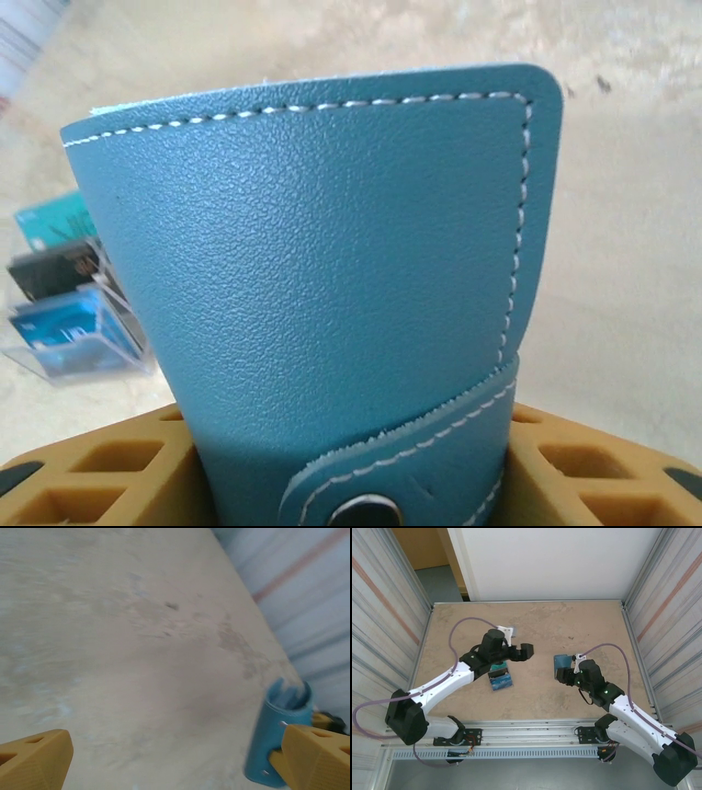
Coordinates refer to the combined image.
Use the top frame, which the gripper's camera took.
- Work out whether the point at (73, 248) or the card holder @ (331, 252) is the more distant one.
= point at (73, 248)
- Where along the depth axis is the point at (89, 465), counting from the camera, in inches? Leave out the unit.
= 2.6
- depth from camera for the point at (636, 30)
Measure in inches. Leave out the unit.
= 9.7
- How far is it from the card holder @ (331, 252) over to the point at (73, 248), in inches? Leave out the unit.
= 12.0
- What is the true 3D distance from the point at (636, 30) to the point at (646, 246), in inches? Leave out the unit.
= 5.3
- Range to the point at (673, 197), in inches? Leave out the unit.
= 8.0
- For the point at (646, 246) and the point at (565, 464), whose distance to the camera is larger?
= point at (646, 246)
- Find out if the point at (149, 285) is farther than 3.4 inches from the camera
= nope
